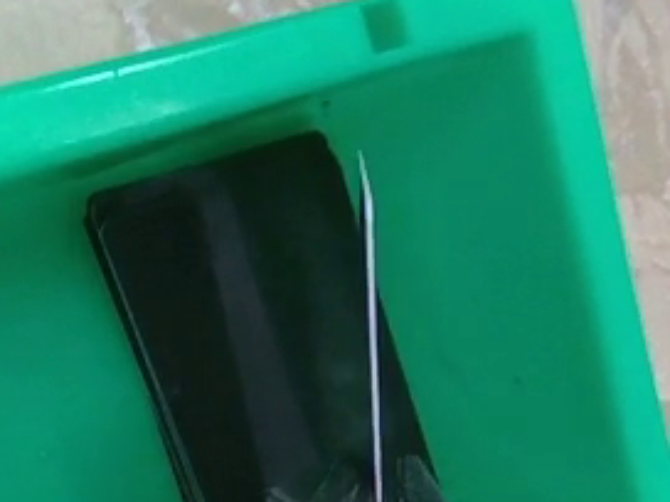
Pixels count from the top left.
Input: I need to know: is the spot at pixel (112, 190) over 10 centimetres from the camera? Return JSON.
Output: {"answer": true}
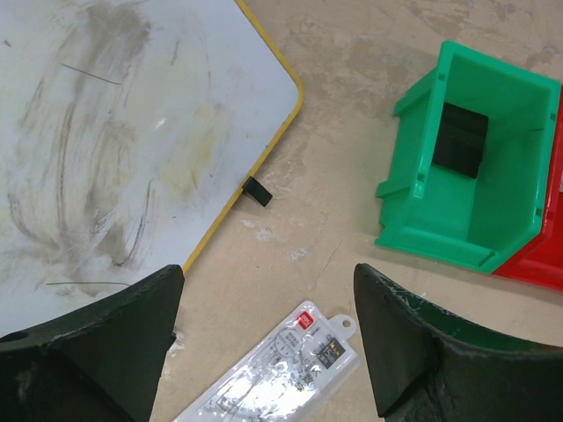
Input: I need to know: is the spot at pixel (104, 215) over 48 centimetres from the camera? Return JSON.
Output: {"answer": false}
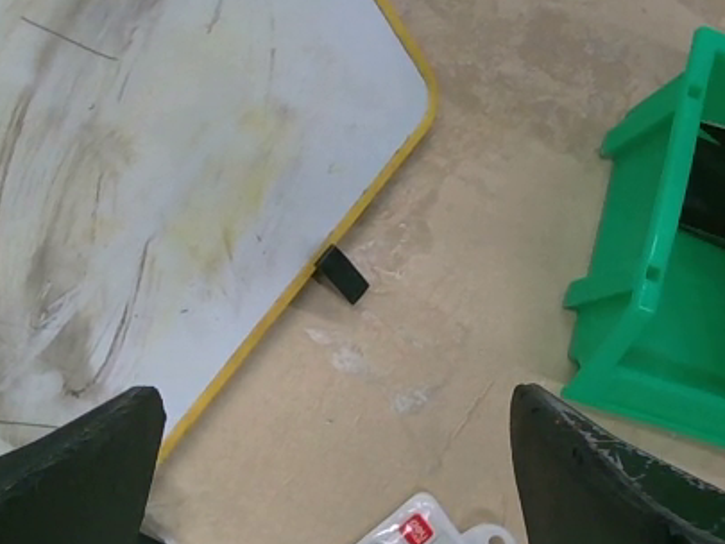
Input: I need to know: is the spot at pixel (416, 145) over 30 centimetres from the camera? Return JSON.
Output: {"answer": true}
